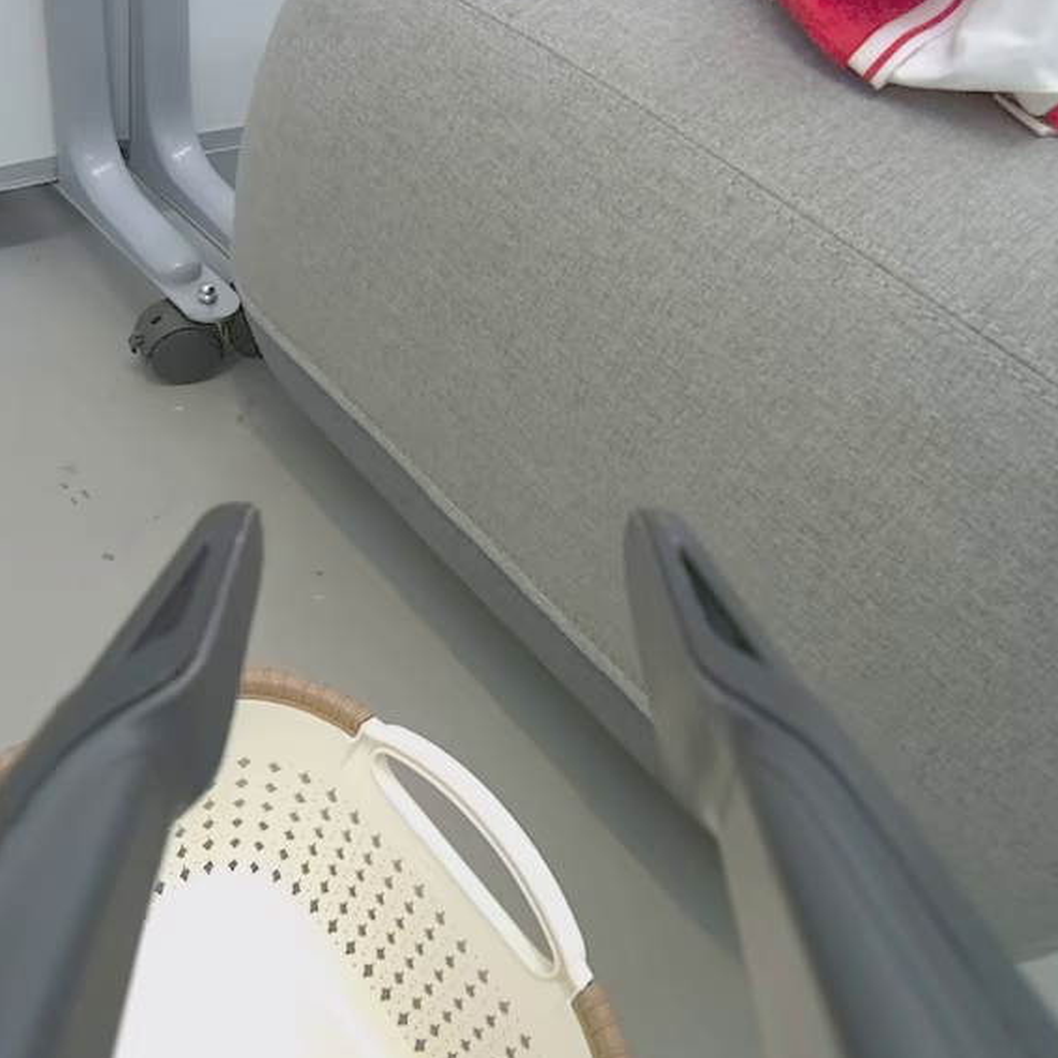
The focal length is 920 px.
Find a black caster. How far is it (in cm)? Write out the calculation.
Position in the image: (178, 344)
Edge pixels: (135, 327), (221, 369)
Size in pixels = sqrt((221 - 135)^2 + (369 - 327)^2) = 96 px
Physical size ≈ 6.5 cm
Depth = focal length * physical size / size in pixels = 920 * 6.5 / 96 = 62.3 cm
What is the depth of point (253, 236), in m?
0.523
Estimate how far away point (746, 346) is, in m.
0.324
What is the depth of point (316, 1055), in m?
0.390
